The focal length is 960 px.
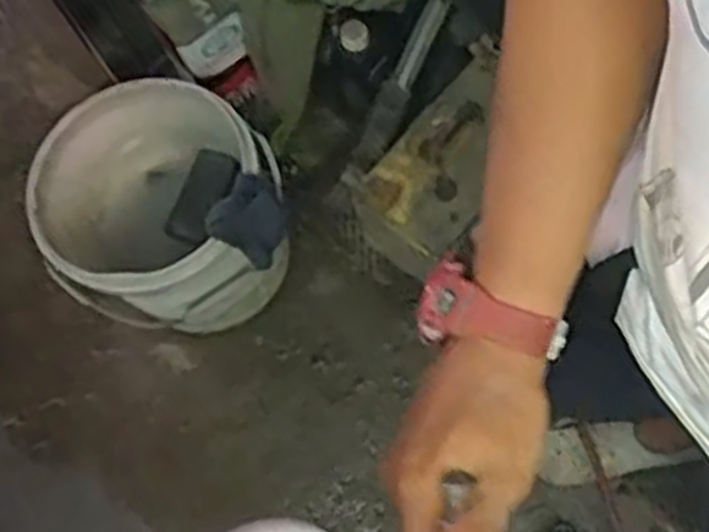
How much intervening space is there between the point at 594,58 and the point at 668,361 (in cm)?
22.5

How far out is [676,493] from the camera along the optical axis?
4.430 ft

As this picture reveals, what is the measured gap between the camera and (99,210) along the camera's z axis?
137.9 cm

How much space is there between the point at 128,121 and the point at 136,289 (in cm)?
27.6

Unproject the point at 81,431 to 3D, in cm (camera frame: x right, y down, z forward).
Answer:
(-38.9, 23.8, 147.3)

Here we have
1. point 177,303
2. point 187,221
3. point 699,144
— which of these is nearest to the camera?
point 699,144

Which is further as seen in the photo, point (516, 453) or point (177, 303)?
point (177, 303)

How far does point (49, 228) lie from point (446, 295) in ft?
3.017

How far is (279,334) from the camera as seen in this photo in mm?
1464

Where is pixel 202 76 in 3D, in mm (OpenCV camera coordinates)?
(-217, -276, 1431)

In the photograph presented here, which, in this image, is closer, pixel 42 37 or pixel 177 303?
pixel 177 303

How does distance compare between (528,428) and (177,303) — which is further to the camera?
(177,303)

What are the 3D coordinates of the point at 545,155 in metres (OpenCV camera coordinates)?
(0.095, -0.055, 0.469)

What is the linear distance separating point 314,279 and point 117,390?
32.7 centimetres

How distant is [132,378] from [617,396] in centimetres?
80.4

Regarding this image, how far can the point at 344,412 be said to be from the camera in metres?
1.399

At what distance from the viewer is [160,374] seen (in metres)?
1.475

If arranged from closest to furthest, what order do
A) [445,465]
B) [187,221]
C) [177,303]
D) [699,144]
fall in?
[699,144], [445,465], [177,303], [187,221]

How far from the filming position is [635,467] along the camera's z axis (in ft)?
4.333

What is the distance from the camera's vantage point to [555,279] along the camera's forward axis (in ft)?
1.621

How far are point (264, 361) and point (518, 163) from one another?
1.021 metres

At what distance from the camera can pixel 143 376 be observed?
4.842 ft

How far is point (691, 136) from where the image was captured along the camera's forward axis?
0.365 m
